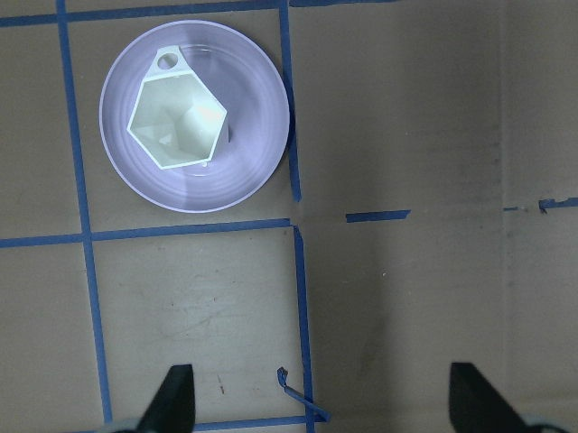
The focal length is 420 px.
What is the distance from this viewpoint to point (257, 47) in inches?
17.02

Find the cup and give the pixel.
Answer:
(176,122)

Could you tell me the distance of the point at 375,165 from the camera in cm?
47.4

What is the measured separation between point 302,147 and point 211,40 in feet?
0.491

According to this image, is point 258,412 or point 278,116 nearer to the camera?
point 278,116

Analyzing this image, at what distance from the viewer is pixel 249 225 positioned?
0.479m

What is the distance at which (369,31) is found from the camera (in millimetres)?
458

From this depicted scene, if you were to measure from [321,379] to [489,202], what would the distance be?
286 millimetres

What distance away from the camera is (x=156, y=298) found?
486 millimetres

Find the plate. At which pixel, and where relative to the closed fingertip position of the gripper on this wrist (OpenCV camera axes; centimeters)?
(257,166), offset (-5.1, -11.3, 30.2)

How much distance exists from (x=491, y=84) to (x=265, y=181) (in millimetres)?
276

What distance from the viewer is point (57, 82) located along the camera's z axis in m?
0.458

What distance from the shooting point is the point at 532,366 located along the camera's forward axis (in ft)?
1.652

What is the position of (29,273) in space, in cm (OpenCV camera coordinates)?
(-30.3, 6.7, 47.9)

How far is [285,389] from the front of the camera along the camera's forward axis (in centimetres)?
49.7

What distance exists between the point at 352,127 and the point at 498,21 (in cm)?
19.8

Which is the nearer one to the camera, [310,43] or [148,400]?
[310,43]

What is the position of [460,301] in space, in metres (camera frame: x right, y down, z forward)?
(0.197, 0.102, 0.493)

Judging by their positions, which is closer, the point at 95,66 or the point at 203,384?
the point at 95,66
